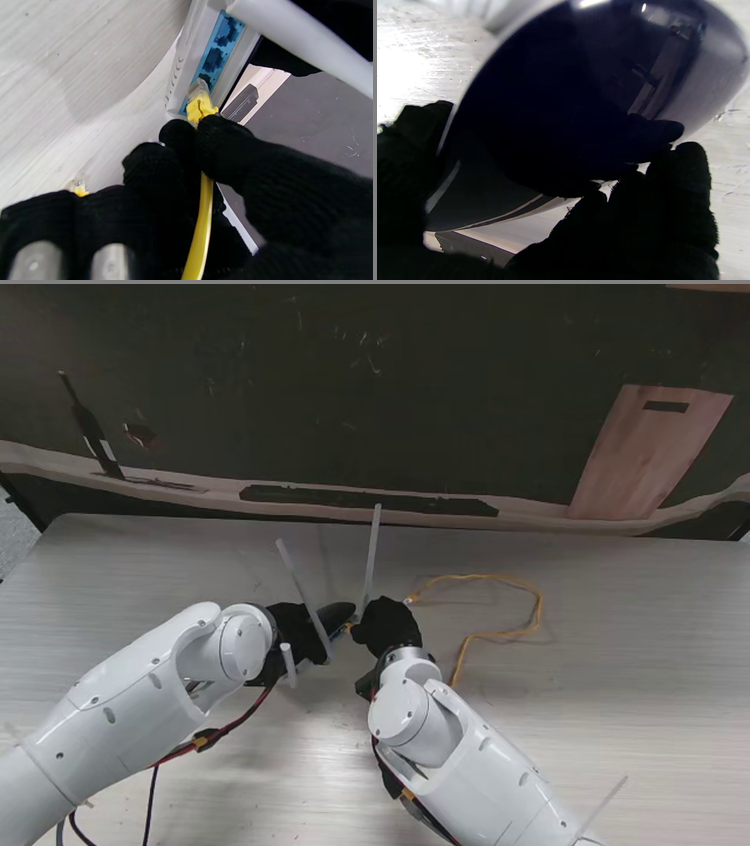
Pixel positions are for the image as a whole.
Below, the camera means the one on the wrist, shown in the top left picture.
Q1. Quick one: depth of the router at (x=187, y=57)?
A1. 12.4 centimetres

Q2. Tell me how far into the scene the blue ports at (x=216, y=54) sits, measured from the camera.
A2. 12.3 centimetres

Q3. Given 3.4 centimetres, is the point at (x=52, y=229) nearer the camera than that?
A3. nope

